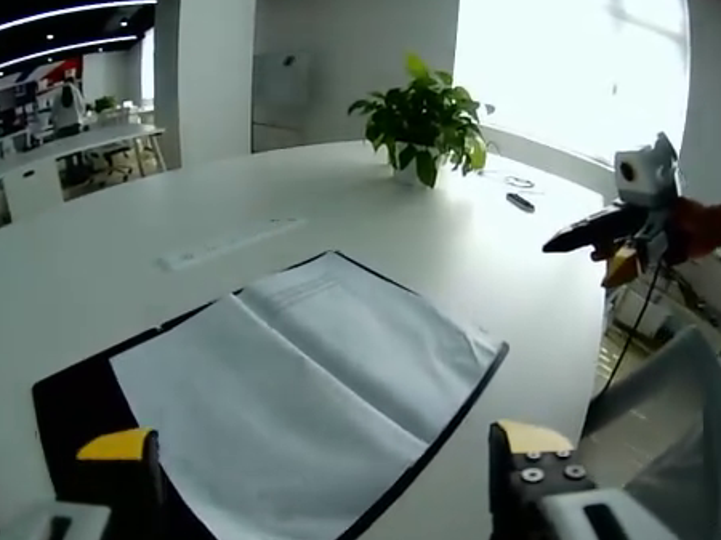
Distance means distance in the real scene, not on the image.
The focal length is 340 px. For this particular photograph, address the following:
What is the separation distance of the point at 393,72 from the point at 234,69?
53.86 inches

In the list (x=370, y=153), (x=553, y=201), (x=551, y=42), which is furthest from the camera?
(x=551, y=42)

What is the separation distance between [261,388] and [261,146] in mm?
3901

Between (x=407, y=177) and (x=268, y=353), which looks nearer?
(x=268, y=353)

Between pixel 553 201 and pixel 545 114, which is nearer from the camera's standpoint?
pixel 553 201

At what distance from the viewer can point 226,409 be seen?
10.79 inches

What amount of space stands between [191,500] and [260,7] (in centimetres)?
433.6

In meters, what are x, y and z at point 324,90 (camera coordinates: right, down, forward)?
(-0.311, -1.744, 2.943)

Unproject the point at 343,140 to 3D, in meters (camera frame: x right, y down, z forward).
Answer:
(-0.139, -1.225, 3.030)

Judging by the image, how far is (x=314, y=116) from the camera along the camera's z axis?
3.123m

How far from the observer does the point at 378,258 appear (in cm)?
55.7

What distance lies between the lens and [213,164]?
1009 mm

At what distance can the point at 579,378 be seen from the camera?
1.164 feet

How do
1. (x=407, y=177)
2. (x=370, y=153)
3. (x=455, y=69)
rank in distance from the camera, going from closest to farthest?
(x=407, y=177)
(x=370, y=153)
(x=455, y=69)

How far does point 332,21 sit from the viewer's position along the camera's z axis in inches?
101.52

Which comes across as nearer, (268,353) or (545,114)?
(268,353)

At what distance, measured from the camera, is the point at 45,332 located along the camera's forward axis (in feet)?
0.975

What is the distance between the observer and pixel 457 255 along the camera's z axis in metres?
0.602

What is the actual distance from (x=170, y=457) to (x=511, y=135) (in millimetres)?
2544

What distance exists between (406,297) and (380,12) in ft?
9.644

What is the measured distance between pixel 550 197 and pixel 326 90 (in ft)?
8.311

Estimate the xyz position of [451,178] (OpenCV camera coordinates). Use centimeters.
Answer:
(31.3, -31.0, 109.9)

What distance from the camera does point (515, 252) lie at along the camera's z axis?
652mm
